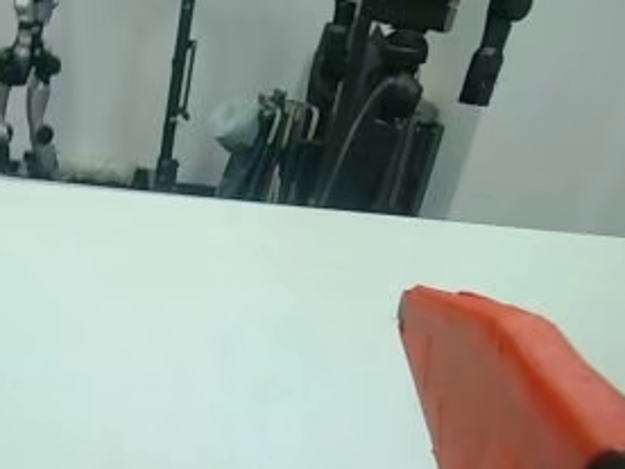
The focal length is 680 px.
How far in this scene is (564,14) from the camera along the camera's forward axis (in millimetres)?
2351

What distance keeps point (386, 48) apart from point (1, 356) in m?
1.857

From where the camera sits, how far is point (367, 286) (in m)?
0.514

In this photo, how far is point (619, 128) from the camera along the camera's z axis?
2.517 metres

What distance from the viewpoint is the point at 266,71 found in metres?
3.283

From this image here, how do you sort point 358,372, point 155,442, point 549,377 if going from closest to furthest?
point 549,377
point 155,442
point 358,372

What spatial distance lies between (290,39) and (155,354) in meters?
3.079

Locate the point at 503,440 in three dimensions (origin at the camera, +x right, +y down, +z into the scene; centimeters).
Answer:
(2.6, 2.8, 9.7)

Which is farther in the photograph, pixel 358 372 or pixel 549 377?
pixel 358 372

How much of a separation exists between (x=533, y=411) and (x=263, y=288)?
38.2 cm

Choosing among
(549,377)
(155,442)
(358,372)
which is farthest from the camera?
(358,372)

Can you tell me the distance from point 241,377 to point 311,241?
296 millimetres

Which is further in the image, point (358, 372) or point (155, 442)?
point (358, 372)

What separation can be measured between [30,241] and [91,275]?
0.265ft

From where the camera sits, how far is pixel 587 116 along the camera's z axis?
247.3 cm

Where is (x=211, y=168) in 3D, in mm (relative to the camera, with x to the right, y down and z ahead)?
(-473, -311, 3299)

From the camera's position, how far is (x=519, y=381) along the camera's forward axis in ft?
0.317

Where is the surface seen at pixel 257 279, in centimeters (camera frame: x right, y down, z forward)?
(-3.8, 3.1, 48.6)

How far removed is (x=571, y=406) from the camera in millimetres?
88

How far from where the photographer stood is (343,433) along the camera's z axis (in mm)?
295

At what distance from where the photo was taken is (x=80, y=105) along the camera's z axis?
3056 mm

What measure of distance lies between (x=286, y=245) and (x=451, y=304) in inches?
18.52
